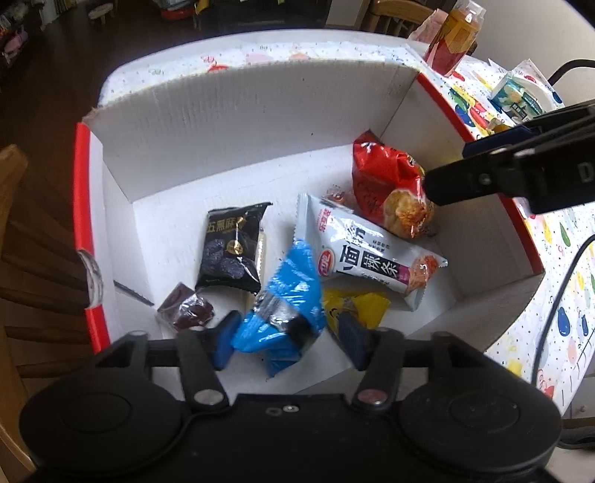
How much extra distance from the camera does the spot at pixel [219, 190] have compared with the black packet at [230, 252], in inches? 2.0 inches
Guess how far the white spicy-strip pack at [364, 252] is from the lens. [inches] 7.6 inches
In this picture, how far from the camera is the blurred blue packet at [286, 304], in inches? 5.3 inches
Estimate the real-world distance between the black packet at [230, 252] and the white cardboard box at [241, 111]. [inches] 4.2 inches
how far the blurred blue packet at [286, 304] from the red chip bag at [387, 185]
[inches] 4.7 inches
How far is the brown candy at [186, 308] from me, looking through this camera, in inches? 7.0 inches
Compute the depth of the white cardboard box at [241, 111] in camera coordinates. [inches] 7.4 inches
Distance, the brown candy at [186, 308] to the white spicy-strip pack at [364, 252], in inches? 5.1 inches
